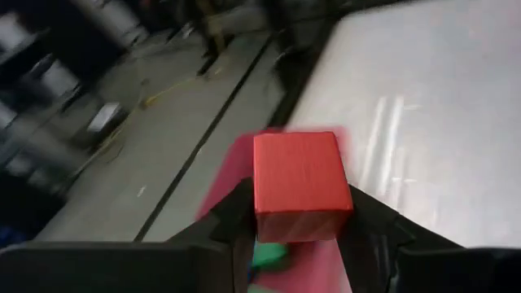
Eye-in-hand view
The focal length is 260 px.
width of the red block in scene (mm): 29
